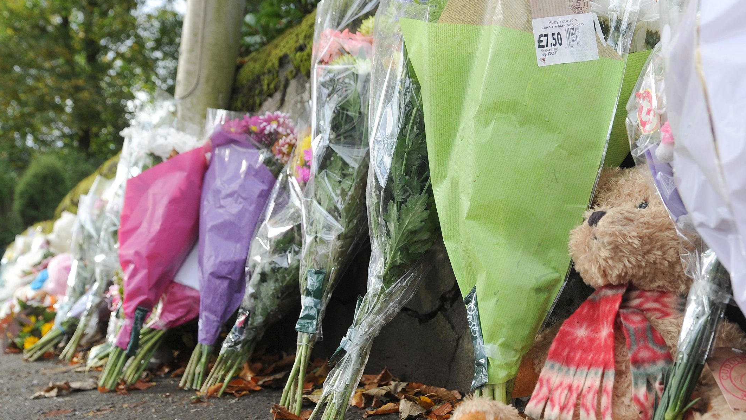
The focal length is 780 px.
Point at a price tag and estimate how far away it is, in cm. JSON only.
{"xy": [560, 4], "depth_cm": 76.9}
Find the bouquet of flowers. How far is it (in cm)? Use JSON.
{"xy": [521, 109], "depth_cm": 75.6}
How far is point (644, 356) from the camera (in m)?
0.683
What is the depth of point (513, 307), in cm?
74.6
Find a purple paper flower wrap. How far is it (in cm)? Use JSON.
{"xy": [229, 226], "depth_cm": 120.1}
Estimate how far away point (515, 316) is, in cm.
74.7
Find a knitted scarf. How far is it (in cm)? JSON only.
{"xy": [598, 356], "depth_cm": 69.7}
